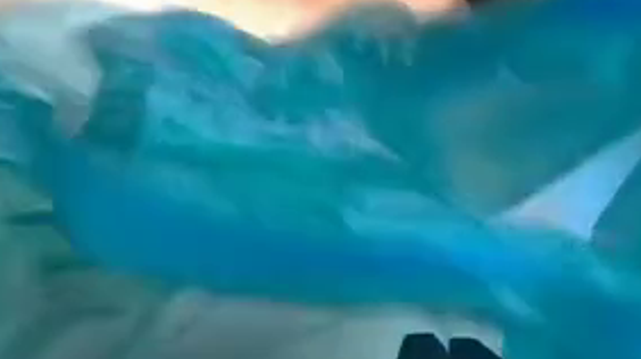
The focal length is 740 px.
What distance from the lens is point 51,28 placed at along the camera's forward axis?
1.010ft

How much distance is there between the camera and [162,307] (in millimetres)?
253

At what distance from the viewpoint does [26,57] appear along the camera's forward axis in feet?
0.939

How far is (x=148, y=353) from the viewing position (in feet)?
0.811

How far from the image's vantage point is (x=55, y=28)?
0.308m

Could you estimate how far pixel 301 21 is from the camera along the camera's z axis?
432mm

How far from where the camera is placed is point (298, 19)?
43.1cm

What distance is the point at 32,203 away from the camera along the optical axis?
0.855 ft

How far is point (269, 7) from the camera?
42.1 centimetres
